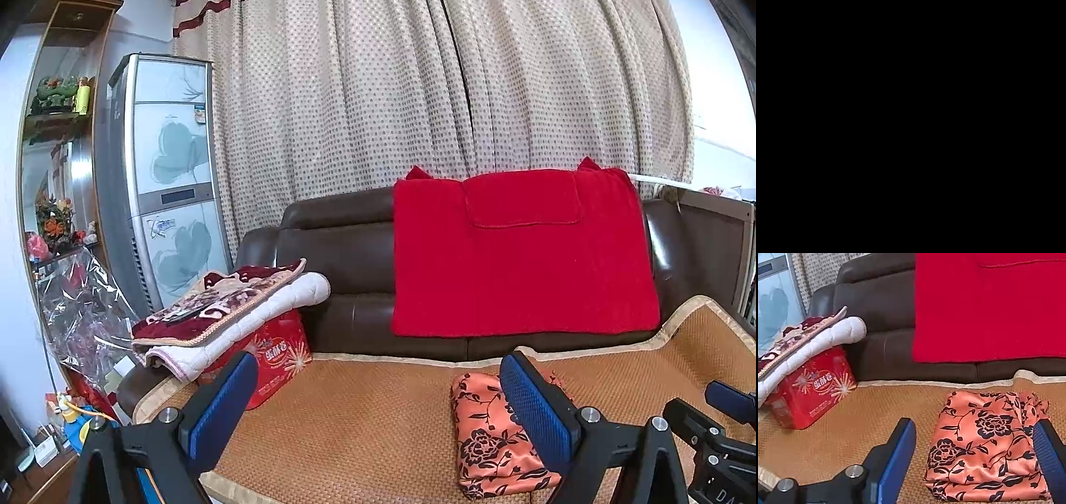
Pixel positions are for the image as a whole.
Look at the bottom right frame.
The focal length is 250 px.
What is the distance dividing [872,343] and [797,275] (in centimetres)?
88.7

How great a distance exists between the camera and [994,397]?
540mm

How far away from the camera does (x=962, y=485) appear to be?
16.29 inches

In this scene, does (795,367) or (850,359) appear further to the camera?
(850,359)

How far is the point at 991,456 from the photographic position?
414mm

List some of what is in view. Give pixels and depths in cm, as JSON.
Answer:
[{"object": "red box", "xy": [812, 390], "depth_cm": 80.2}, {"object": "folded orange floral garment", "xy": [987, 445], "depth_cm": 43.8}, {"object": "red blanket", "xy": [1035, 297], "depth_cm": 67.5}]

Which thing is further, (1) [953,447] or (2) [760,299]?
(2) [760,299]

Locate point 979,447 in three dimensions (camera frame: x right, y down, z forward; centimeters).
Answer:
(11.9, 13.0, 43.8)

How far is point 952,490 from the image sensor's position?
418 millimetres

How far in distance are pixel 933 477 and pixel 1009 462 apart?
0.432 ft

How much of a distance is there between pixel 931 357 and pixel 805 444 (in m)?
0.515

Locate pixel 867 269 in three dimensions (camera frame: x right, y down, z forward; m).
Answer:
(-0.210, -0.457, 0.992)

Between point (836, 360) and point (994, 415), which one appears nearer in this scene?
point (994, 415)

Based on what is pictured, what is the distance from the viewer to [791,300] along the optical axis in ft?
4.716

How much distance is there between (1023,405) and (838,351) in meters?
0.659

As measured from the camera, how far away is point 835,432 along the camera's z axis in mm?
736

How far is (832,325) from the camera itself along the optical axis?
827 mm

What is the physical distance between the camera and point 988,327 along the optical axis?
0.757 m
